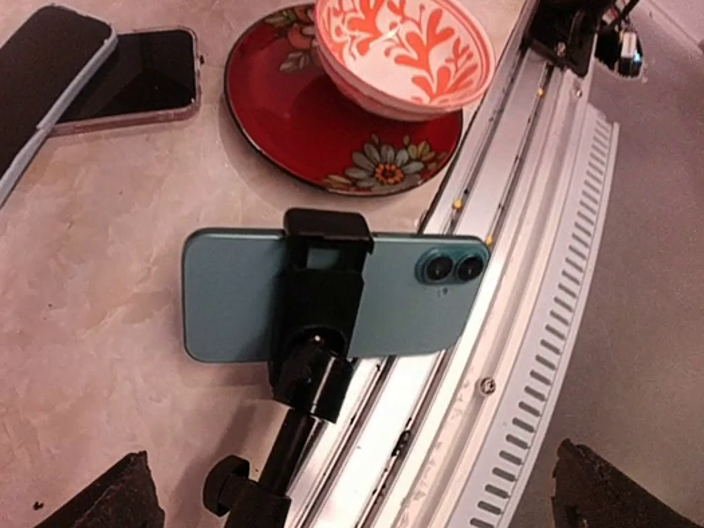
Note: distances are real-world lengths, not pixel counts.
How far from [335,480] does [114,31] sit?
29.9 centimetres

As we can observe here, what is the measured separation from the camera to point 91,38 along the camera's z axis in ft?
0.81

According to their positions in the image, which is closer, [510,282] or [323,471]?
[323,471]

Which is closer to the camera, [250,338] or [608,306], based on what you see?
[250,338]

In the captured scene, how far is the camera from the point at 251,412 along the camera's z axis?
0.758ft

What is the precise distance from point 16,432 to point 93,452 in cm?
4.5

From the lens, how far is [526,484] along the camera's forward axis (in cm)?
25.2

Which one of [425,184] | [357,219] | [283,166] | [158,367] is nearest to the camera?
[357,219]

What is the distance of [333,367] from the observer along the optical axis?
18.6 centimetres

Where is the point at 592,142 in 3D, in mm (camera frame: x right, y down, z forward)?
(205, -102, 359)

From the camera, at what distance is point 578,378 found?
0.933 feet

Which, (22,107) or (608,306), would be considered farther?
(608,306)

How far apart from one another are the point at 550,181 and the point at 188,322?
27.1 cm

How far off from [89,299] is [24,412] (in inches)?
2.81

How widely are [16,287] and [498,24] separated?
0.43 metres

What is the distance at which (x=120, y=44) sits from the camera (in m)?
0.26

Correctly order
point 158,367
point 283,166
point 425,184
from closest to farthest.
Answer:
point 158,367 → point 283,166 → point 425,184

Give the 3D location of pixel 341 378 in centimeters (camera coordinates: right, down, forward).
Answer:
(-0.4, 4.6, 18.8)

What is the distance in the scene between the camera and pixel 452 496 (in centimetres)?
24.0

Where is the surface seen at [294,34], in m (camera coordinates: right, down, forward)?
(-0.040, -0.160, 0.302)

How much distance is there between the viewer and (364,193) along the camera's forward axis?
0.27 metres

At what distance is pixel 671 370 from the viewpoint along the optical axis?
30.9 cm
